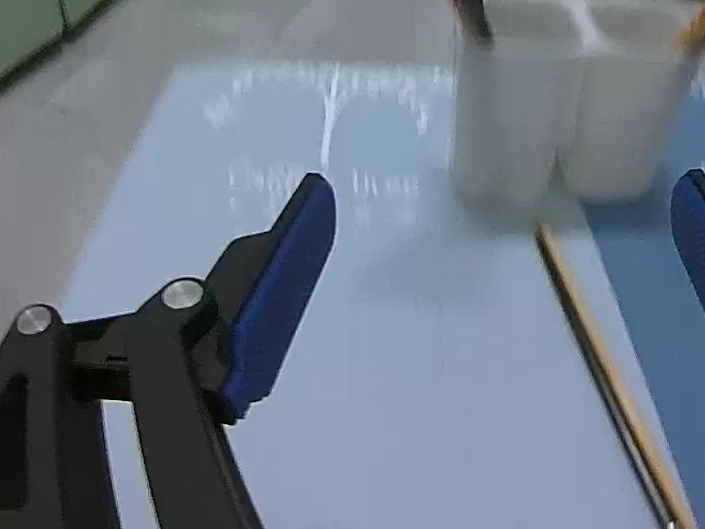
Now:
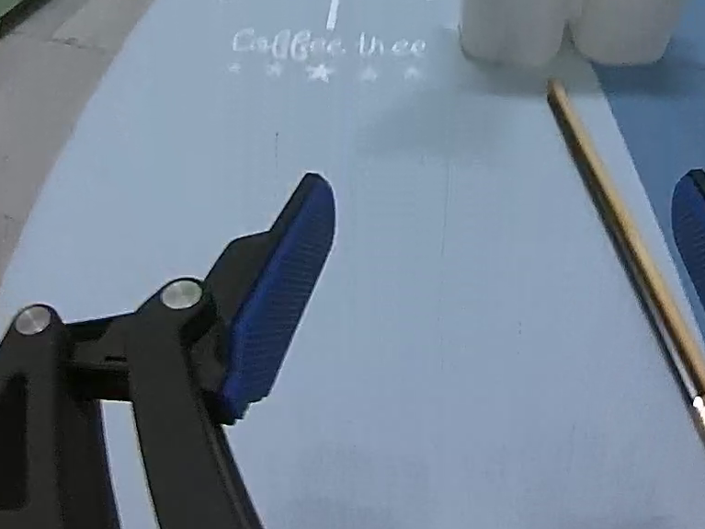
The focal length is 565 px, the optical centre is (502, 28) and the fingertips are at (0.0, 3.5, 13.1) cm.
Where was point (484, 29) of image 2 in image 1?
[475, 172]
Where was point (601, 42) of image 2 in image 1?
[589, 173]
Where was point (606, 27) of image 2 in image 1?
[593, 159]
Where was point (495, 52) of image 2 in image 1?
[486, 192]
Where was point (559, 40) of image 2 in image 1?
[548, 176]
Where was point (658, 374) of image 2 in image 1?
[634, 504]
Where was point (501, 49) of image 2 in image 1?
[491, 188]
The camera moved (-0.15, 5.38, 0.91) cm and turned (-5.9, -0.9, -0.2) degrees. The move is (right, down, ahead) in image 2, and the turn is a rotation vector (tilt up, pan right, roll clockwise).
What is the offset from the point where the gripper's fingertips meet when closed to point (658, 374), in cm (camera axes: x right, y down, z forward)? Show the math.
In image 1: (634, 504)
Lens distortion: too large to triangulate
Depth by eye ≈ 19.2 cm
Right of the camera ≈ 6.4 cm
Down from the camera ≈ 14.1 cm
From the fingertips = (right, down, depth) − fingertips = (6.4, 14.1, 19.2) − (0.0, 3.5, 13.1) = (6.4, 10.6, 6.1) cm
Is that point where the fingertips would close? no
